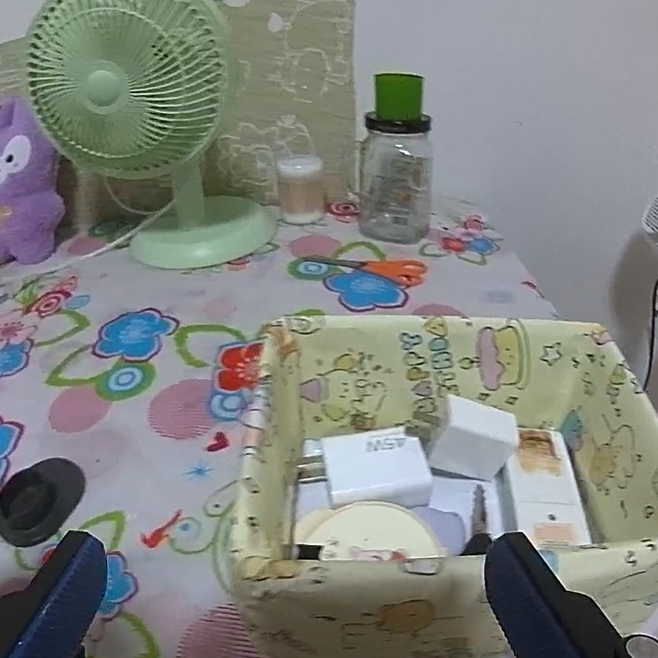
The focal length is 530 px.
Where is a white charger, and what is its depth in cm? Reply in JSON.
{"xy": [367, 464], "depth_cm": 28.7}
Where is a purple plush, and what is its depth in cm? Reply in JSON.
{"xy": [18, 207], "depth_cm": 56.0}
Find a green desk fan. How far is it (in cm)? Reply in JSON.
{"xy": [128, 59], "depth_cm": 36.7}
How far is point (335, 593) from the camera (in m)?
0.17
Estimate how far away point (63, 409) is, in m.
0.39
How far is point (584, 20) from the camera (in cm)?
49.3
